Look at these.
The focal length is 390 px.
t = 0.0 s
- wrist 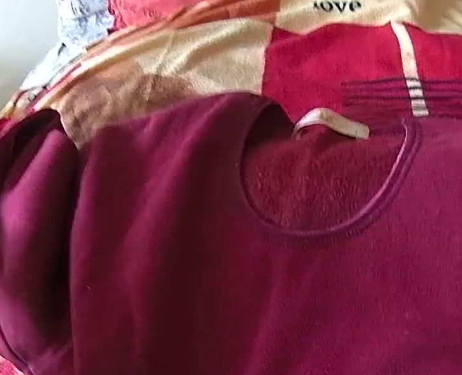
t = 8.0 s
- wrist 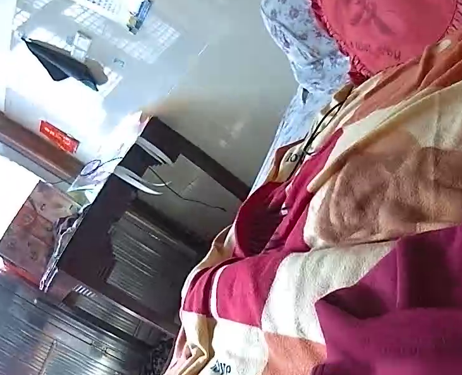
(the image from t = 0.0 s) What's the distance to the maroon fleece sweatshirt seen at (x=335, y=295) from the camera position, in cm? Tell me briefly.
Estimated at 16.4 cm.
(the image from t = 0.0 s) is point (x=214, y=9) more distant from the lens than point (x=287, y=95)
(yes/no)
yes
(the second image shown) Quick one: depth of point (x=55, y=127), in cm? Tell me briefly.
Depth: 223.1 cm.
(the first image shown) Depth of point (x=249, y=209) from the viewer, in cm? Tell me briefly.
Close to 20.6 cm.
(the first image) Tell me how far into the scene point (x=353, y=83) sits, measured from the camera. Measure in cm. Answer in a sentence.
It's about 32.9 cm away.
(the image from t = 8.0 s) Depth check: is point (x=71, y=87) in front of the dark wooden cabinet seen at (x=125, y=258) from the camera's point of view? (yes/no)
yes
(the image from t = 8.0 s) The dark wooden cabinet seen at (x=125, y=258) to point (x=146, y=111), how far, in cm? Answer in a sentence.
That's roughly 108.4 cm.
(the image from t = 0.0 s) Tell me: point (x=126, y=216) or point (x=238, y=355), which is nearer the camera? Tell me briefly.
Point (x=238, y=355).
